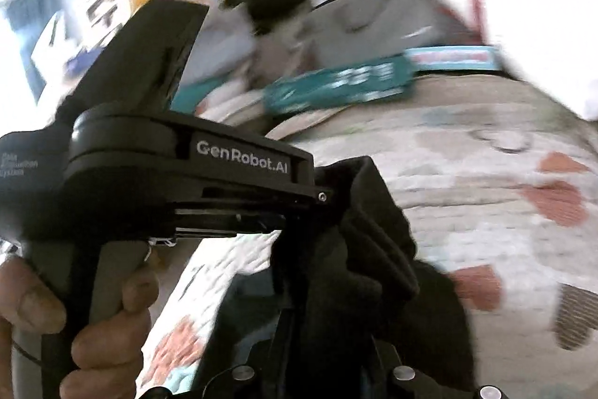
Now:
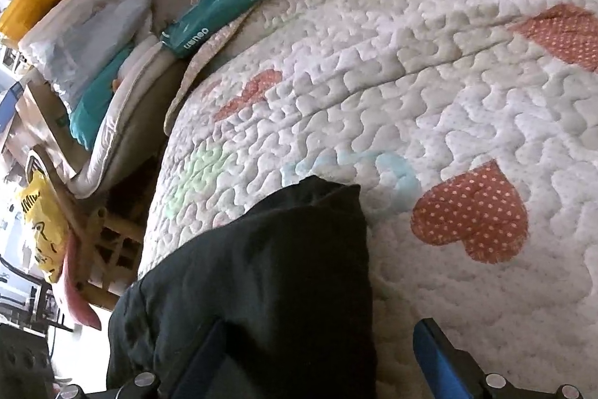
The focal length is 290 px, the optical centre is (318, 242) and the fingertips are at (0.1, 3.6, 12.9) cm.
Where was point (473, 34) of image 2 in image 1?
[497, 191]
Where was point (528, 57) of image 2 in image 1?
[525, 211]
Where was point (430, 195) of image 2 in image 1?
[451, 274]
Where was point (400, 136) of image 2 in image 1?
[441, 239]
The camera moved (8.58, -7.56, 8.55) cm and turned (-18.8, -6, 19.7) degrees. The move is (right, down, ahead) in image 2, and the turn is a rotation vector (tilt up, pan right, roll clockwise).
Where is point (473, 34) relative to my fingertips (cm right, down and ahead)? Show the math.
In image 1: (497, 191)
Lens distortion: large, but it mostly cancels out here
Without the rotation = (497, 191) rotated by (18.8, 6, -19.7) degrees = (524, -8)
Parallax in x = 524 - 473 = 51 px
Pixels from centre = 524 - 318 = 206 px
Depth = (focal length · move right - pixels from centre · move ahead) / parallax = (290 · 8.58 - 206 · 8.55) / 51 = (2488.2 - 1761.3) / 51 = 726.9 / 51 = 14.3 cm
Right of the camera ≈ 11.0 cm
Down from the camera ≈ -14.8 cm
Offset = (right, down, depth) - fingertips = (11.0, -14.8, 14.3) - (0.1, 3.6, 12.9) = (10.9, -18.4, 1.4) cm
If I closed now, would that point be between the fingertips? no
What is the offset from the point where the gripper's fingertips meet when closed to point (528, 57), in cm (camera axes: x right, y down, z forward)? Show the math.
In image 1: (525, 211)
Lens distortion: too large to triangulate
Depth by eye ≈ 12.7 cm
Right of the camera ≈ 14.4 cm
Down from the camera ≈ -12.8 cm
Offset = (right, down, depth) - fingertips = (14.4, -12.8, 12.7) - (0.1, 3.6, 12.9) = (14.3, -16.4, -0.2) cm
If I closed now, would that point be between the fingertips? no
